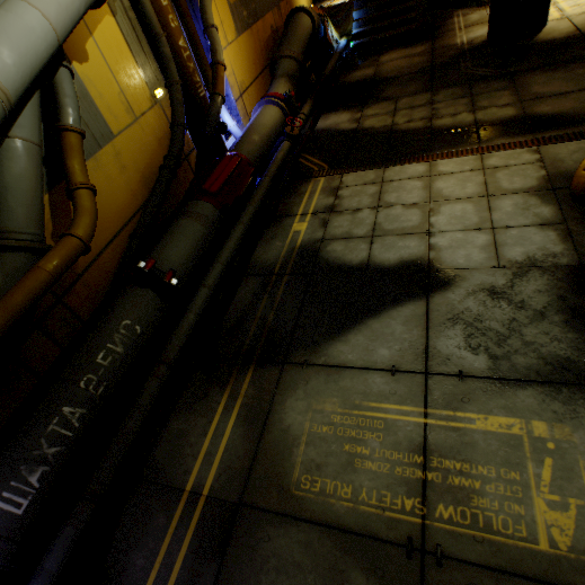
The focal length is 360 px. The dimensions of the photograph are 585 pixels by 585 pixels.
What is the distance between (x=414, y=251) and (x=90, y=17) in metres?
5.69

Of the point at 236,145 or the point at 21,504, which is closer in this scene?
the point at 21,504

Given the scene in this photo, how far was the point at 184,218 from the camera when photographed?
18.5ft

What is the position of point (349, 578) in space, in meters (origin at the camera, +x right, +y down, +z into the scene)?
(0.41, 2.08, 2.56)

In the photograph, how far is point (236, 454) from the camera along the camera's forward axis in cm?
345

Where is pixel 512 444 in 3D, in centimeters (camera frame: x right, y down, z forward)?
(175, 123, 294)

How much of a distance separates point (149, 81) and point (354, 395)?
20.5ft

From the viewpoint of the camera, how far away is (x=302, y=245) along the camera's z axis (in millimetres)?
5621

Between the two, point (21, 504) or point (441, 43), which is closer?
point (21, 504)

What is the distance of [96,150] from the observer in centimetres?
525

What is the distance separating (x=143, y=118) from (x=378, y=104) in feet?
18.0

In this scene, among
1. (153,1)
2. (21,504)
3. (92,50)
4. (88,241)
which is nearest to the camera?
(21,504)

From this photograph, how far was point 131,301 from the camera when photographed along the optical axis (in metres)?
4.44

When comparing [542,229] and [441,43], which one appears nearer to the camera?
[542,229]

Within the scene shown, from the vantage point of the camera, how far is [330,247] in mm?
5393

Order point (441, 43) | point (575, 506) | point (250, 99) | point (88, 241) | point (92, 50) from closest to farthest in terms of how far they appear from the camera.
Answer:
point (575, 506) → point (88, 241) → point (92, 50) → point (250, 99) → point (441, 43)

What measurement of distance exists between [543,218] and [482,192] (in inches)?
37.3

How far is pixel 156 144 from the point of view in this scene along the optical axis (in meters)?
6.43

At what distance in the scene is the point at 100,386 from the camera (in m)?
3.79

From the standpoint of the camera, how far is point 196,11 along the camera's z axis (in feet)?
25.9

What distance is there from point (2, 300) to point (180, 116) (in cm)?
487

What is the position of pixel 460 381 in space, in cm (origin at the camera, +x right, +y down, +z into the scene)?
(156, 84, 342)

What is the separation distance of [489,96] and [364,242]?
4.82 meters
